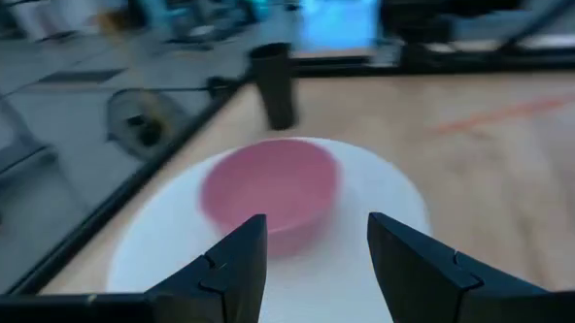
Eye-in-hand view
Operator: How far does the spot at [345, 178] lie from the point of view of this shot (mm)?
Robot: 429mm
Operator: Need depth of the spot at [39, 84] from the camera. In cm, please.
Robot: 431.8cm
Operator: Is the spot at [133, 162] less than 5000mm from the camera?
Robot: yes
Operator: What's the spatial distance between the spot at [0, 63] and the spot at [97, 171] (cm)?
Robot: 361.6cm
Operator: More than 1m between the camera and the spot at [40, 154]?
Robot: yes
